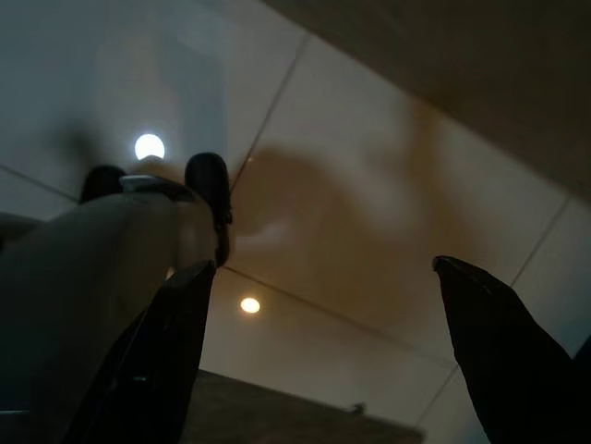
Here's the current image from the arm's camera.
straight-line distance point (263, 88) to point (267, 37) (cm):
7.2
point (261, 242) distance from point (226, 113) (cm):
21.4
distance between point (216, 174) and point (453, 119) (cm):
38.9
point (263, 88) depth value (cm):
56.4
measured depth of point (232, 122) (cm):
57.1
